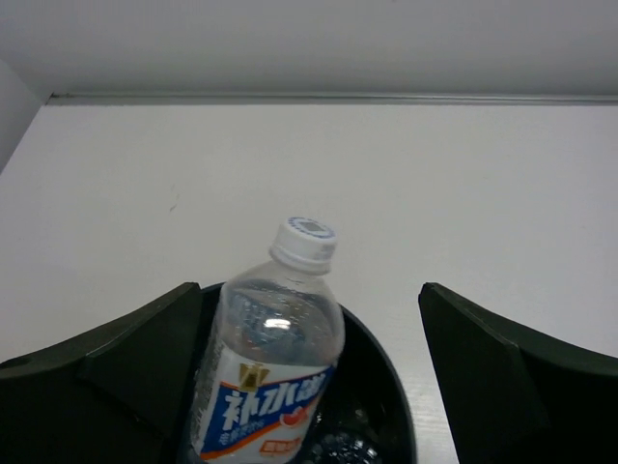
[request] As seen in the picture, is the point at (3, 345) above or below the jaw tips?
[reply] below
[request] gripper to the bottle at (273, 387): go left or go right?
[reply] left
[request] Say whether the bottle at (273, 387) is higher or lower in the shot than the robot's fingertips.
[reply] lower
